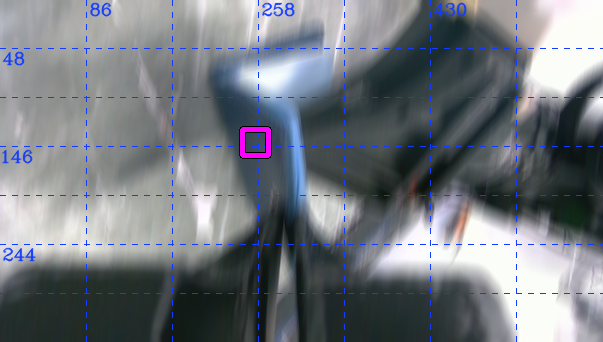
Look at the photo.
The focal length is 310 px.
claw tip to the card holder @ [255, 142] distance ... 4 centimetres
